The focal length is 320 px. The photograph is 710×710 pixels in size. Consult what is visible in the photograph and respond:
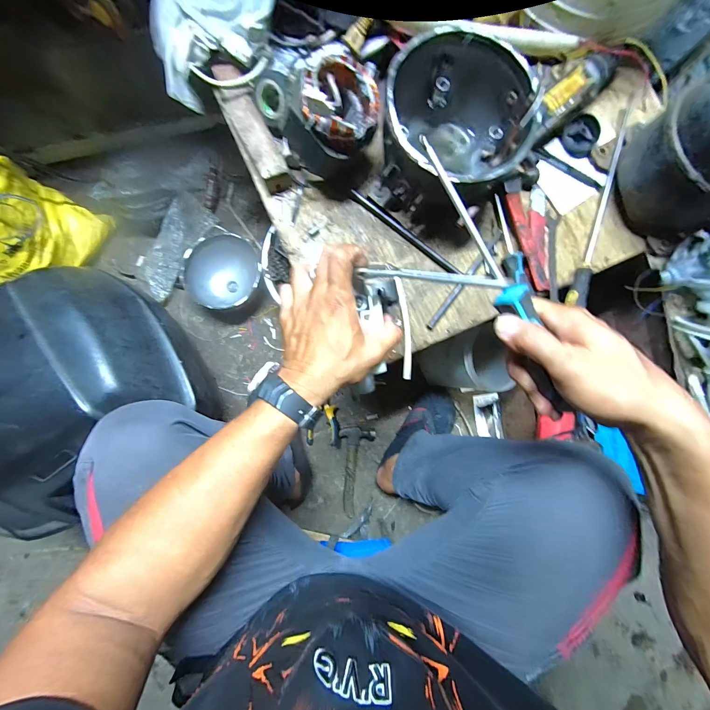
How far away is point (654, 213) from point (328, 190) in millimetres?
478

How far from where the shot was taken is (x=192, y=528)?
0.832 ft

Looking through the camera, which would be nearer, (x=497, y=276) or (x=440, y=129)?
(x=497, y=276)

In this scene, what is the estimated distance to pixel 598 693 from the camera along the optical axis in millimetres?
787

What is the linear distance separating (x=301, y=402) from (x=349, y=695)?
0.646 ft

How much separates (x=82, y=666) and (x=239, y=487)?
0.125m

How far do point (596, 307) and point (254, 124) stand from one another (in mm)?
755

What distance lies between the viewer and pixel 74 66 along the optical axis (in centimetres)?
61.4

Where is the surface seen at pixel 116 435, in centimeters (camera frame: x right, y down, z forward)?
(-23.5, 8.0, 31.2)

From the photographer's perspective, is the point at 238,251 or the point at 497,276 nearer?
the point at 497,276

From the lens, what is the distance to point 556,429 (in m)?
0.610

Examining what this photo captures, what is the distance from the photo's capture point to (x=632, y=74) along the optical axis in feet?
1.674

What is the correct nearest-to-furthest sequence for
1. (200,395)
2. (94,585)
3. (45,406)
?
(94,585) → (45,406) → (200,395)

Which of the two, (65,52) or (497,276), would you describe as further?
(65,52)

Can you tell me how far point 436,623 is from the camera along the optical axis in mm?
299

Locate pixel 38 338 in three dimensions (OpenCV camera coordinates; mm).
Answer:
(-457, -24, 456)

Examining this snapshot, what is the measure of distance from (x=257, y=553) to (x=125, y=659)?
21.4 centimetres

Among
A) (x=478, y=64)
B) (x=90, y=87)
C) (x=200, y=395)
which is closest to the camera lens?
(x=478, y=64)

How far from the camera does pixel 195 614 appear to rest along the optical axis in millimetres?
356

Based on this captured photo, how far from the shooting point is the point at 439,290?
474mm

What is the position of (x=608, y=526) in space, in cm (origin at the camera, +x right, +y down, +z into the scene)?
(25.2, 17.1, 31.4)

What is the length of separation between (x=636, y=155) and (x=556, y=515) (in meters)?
0.495

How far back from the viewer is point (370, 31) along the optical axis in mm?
433
